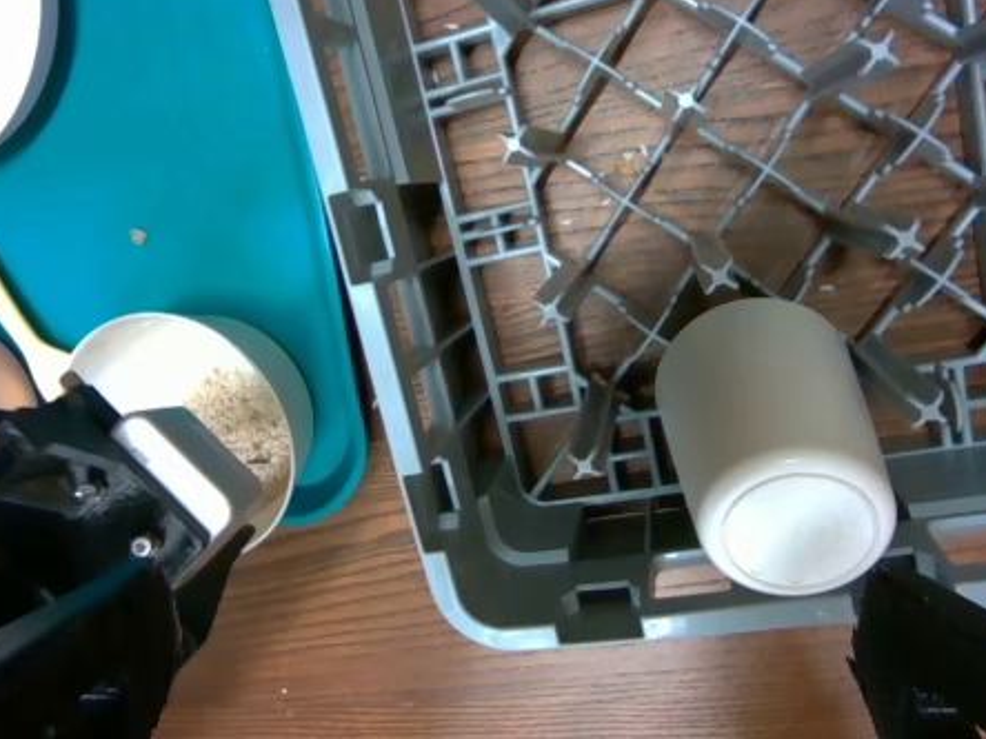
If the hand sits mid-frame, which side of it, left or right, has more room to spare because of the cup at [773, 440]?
left

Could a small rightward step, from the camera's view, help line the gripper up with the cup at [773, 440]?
yes

